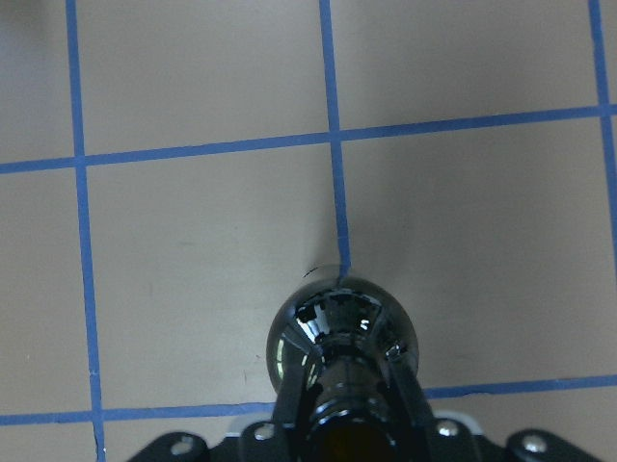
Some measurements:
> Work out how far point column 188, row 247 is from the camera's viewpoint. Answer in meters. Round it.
Point column 188, row 247 sits 0.41m from the camera.
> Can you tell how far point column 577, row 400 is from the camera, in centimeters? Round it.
Seen from the camera, point column 577, row 400 lies at a depth of 39cm.
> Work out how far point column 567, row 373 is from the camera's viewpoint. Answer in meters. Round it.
Point column 567, row 373 appears at a camera distance of 0.39m.
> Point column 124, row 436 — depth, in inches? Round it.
The distance from the camera to point column 124, row 436 is 16in.
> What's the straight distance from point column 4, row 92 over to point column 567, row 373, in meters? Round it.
A straight line from point column 4, row 92 to point column 567, row 373 would be 0.58m long.
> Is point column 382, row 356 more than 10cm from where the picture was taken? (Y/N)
Y.
